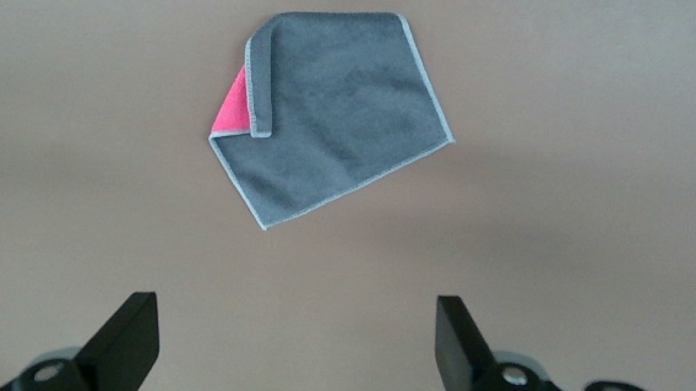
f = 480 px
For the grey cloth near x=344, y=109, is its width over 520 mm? no
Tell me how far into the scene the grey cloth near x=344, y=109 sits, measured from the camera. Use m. 0.514 m
